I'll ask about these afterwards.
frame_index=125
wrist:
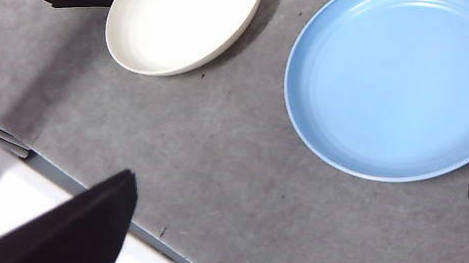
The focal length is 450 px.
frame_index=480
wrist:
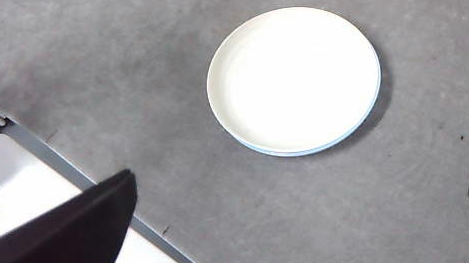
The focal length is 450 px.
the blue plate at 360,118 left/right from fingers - 0.063 m right
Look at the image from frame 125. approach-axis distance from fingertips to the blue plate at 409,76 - 0.257 m
